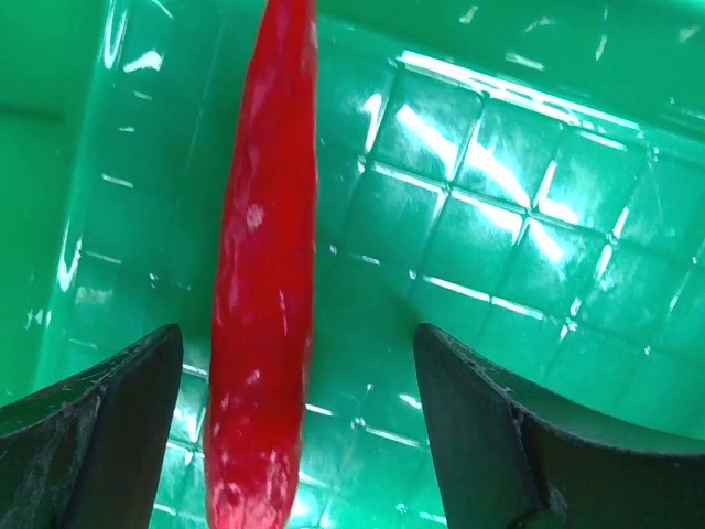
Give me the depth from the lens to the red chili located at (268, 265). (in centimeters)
12.1
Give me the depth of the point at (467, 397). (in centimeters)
10.4
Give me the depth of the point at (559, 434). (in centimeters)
7.0
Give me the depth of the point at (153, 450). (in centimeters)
11.4
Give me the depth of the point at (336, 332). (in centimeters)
15.4
